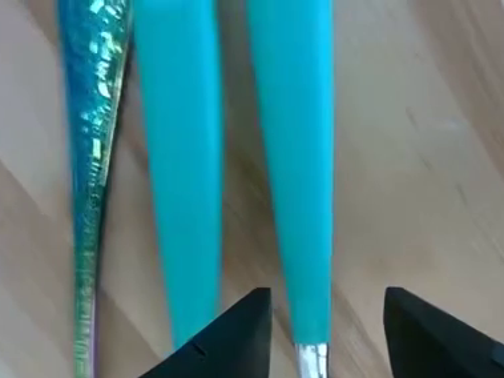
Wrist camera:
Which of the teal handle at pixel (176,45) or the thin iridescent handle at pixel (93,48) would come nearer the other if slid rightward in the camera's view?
The thin iridescent handle
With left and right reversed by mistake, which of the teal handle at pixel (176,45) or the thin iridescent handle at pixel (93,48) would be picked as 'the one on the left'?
The teal handle
